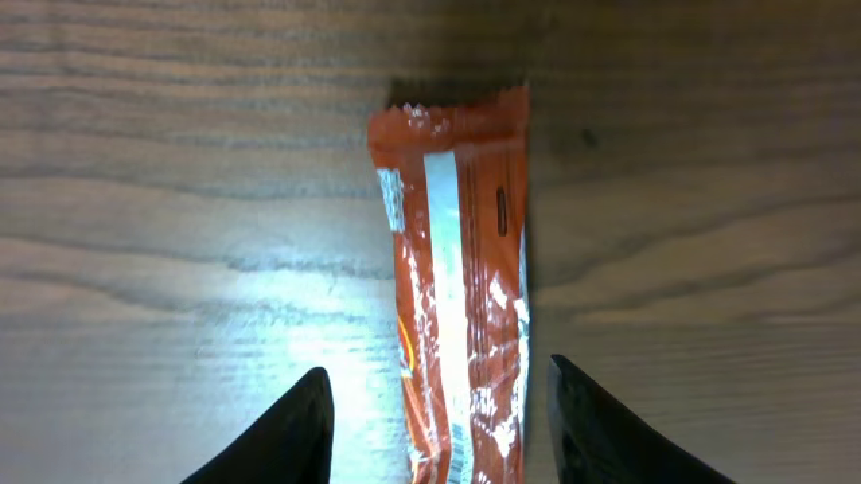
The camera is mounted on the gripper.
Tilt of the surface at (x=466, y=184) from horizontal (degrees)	11
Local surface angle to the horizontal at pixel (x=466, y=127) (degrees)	32
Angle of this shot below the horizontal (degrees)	71
